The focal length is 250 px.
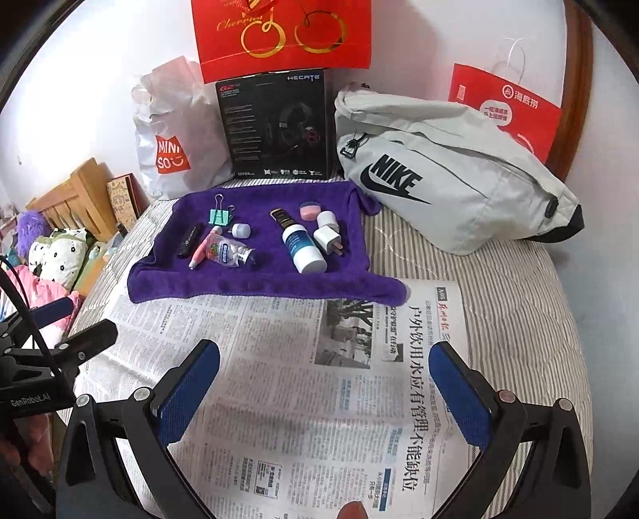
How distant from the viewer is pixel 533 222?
0.805ft

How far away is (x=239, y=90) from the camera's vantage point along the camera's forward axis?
13.38 inches

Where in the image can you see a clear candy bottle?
[229, 249]

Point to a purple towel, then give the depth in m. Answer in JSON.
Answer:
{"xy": [224, 286], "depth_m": 0.293}

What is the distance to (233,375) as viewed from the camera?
9.45 inches

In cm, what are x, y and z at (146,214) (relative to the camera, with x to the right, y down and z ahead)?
(-41.9, -13.4, 45.6)

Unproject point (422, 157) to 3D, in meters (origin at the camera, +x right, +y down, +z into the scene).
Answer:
(0.140, -0.165, 0.305)

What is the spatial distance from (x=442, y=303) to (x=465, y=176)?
16.7 centimetres

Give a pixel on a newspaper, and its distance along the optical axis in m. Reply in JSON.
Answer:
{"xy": [303, 379], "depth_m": 0.238}

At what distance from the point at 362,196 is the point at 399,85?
26.6 centimetres

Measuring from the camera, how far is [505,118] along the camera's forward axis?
0.940ft

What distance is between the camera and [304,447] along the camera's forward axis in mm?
187

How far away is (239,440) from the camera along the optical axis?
7.41 inches

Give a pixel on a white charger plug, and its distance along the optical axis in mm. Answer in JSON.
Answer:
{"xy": [328, 239], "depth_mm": 326}

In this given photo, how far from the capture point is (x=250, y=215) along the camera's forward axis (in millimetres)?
409

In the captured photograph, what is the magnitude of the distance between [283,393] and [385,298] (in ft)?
0.52

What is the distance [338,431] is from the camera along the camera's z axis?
195 mm

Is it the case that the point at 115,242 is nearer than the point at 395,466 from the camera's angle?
No

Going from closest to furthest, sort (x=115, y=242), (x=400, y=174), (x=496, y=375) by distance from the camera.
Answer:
(x=496, y=375) < (x=400, y=174) < (x=115, y=242)

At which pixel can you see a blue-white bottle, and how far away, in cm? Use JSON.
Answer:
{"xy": [303, 248], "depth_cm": 30.4}

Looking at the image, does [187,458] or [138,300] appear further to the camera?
[138,300]

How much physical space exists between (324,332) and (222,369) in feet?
0.41
